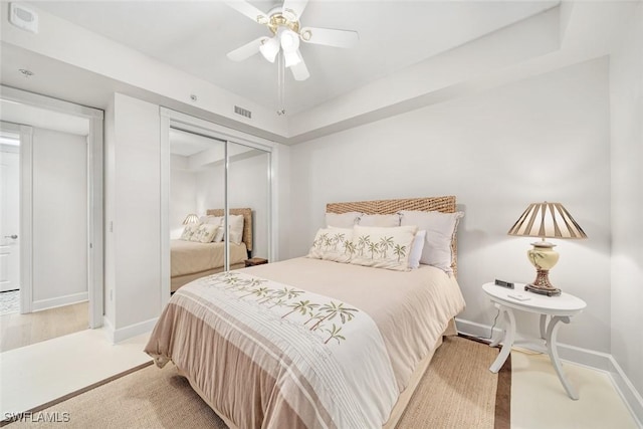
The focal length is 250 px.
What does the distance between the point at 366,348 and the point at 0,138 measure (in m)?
4.59

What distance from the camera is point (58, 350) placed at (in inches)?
84.0

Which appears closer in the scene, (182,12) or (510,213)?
(182,12)

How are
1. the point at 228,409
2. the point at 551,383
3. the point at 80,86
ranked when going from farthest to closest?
the point at 80,86 > the point at 551,383 > the point at 228,409

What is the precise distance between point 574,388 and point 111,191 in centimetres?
396

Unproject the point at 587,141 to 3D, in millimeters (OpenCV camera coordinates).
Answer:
(2042, -564, 1883)

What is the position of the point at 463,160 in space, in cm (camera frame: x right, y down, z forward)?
(141, -54, 244)

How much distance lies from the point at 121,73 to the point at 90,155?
3.35 ft

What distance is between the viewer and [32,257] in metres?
2.78

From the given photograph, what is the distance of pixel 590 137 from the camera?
73.7 inches

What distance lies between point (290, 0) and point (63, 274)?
155 inches

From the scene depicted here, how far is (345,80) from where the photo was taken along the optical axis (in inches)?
106

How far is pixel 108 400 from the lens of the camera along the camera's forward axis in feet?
5.06

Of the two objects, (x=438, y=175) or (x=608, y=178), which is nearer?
(x=608, y=178)

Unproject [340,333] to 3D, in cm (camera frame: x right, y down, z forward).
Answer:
(8, 51, 105)

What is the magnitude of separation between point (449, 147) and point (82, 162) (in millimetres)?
4377

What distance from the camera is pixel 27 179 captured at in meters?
2.76

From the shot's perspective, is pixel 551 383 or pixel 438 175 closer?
pixel 551 383

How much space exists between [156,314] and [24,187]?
6.98 feet

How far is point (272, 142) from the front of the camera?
3.83 meters

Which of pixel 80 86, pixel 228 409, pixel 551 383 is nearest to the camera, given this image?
pixel 228 409

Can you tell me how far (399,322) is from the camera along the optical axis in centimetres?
132

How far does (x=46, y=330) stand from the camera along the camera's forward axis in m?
2.45
